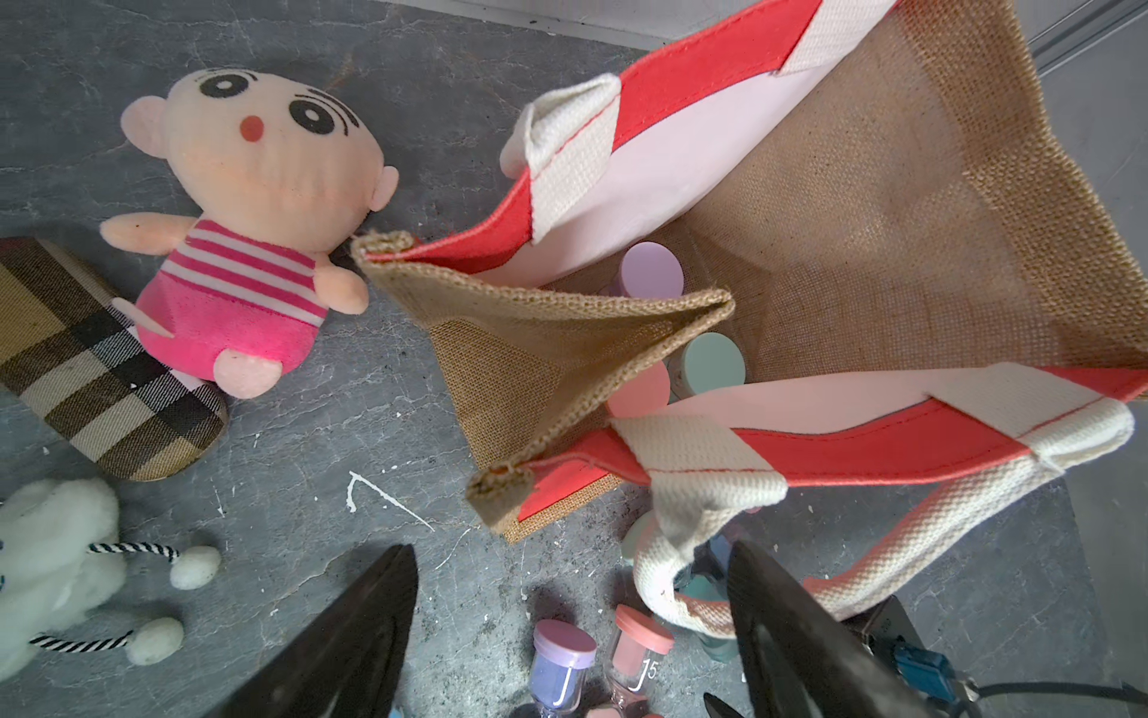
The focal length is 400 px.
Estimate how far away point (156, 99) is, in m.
0.228
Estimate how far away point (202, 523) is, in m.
0.253
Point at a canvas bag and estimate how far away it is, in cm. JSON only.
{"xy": [867, 192], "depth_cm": 21.1}
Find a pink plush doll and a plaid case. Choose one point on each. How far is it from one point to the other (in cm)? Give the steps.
Pink plush doll: at (269, 151), depth ~ 21.8 cm
Plaid case: at (141, 417), depth ~ 22.6 cm
Gap across the image ~ 15.8 cm
Depth gap = 22.6 - 21.8 = 0.8 cm
Straight-line distance = sqrt(gap across the image**2 + depth gap**2) = sqrt(15.8**2 + 0.8**2) = 15.8 cm
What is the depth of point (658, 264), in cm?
25.4
